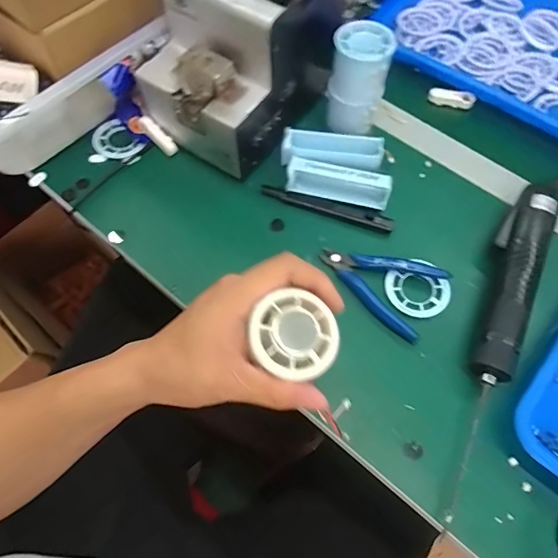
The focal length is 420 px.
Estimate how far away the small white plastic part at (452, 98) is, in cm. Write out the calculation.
Opposite edges: (427, 94), (475, 102)
Real size ≈ 5.8 cm
Size in pixels = √((475 - 427)² + (102 - 94)²) = 49 px
Distance from the camera = focal length × real size / size in pixels = 420 × 5.8 / 49 = 49.7 cm
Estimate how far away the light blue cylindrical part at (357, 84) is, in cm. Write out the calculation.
Opposite edges: (368, 20), (356, 134)
Real size ≈ 11.9 cm
Size in pixels = √((368 - 356)² + (134 - 20)²) = 115 px
Distance from the camera = focal length × real size / size in pixels = 420 × 11.9 / 115 = 43.5 cm
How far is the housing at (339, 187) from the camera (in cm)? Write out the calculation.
Opposite edges: (286, 173), (390, 194)
Real size ≈ 10.9 cm
Size in pixels = √((390 - 286)² + (194 - 173)²) = 106 px
Distance from the camera = focal length × real size / size in pixels = 420 × 10.9 / 106 = 43.2 cm
